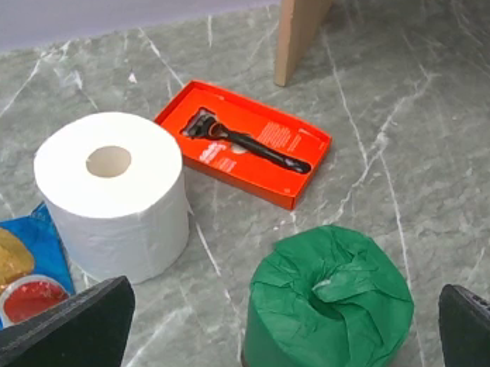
Not the pixel distance, the real one: how far is the white paper towel roll at 107,170 from the orange tray at 276,128? Use metres. Format: JSON
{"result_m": 0.207}
How far away does the white paper towel roll at 107,170 sit from the point where this was shot? Use metres. Format: JSON
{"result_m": 0.444}
How wide is the white paper towel roll at 107,170, for grasping purposes? Use metres. Format: JSON
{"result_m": 0.106}
